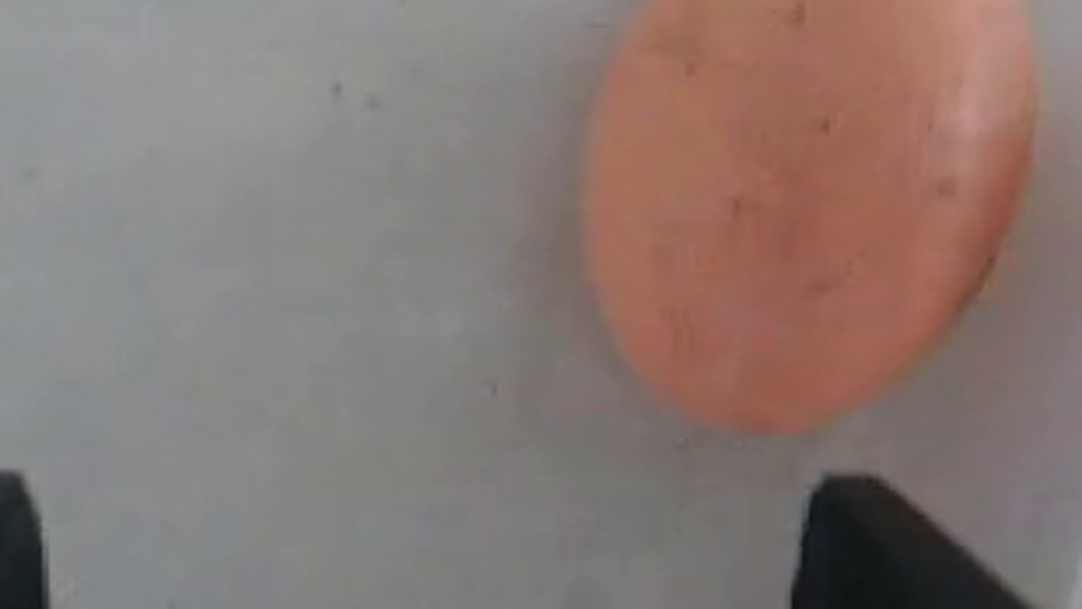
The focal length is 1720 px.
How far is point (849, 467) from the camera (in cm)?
20.7
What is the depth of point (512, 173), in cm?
20.7
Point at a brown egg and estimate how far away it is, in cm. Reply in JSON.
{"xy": [810, 124], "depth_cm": 16.3}
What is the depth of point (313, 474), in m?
0.204
